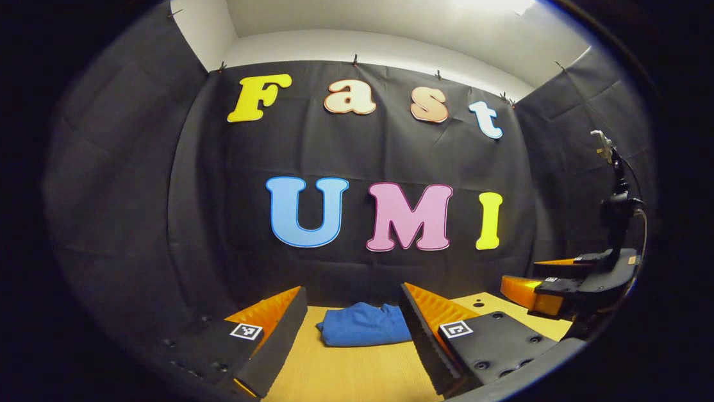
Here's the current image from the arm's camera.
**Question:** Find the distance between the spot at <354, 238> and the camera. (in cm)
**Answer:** 76.1 centimeters

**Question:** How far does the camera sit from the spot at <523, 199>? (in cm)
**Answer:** 78.9 centimeters

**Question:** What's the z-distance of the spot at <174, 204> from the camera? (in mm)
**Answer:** 586 millimeters

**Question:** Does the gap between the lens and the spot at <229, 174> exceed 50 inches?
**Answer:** no

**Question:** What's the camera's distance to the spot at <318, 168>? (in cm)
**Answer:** 77.2 centimeters

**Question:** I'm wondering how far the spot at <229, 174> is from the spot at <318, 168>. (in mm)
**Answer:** 412 millimeters

